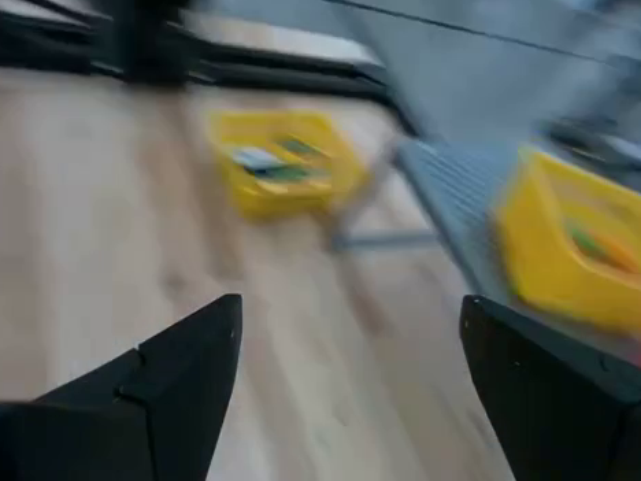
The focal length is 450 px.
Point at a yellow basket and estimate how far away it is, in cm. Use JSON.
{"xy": [265, 200], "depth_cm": 45.8}
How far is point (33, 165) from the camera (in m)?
0.41
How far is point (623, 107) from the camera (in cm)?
287.6
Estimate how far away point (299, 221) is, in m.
0.50
